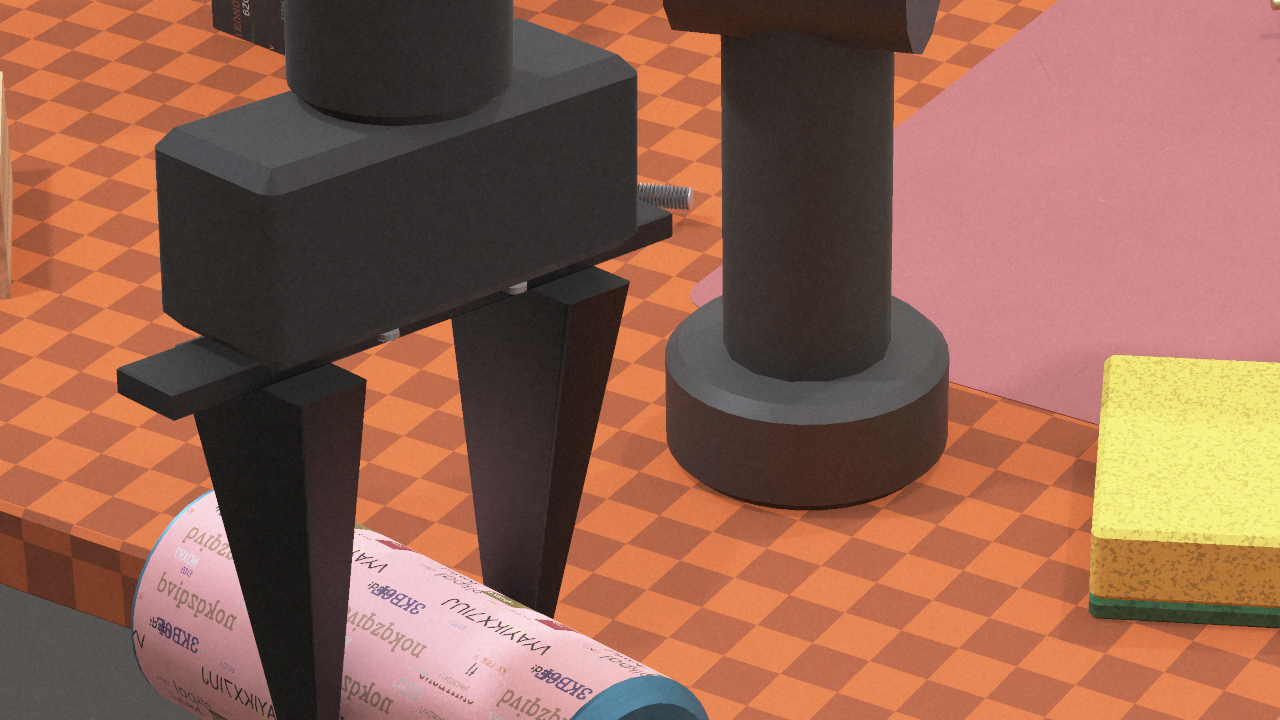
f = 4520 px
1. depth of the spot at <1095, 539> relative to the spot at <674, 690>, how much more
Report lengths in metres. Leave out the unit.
0.33
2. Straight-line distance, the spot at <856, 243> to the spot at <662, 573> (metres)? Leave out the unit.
0.11
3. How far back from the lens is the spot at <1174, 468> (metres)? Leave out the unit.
1.26
